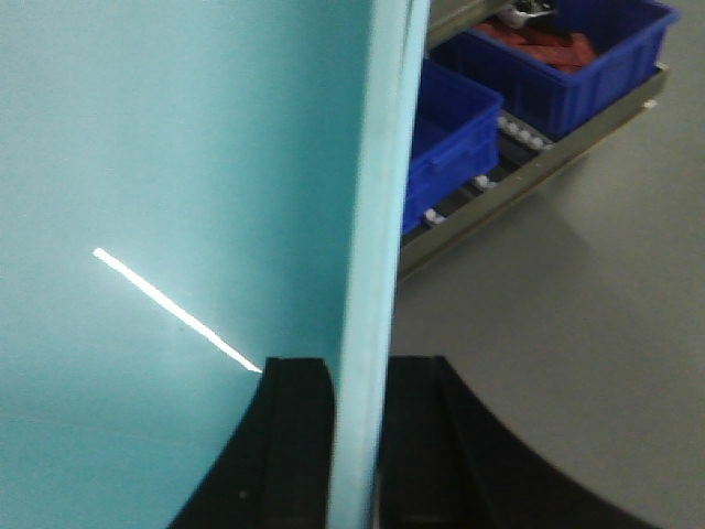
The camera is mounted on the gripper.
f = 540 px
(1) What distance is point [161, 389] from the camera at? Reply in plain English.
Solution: About 0.204 metres from the camera.
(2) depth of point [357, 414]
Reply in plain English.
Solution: It's about 0.099 metres away.
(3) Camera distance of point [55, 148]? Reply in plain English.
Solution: Estimated at 0.198 metres.
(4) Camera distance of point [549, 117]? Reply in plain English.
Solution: Estimated at 1.183 metres.
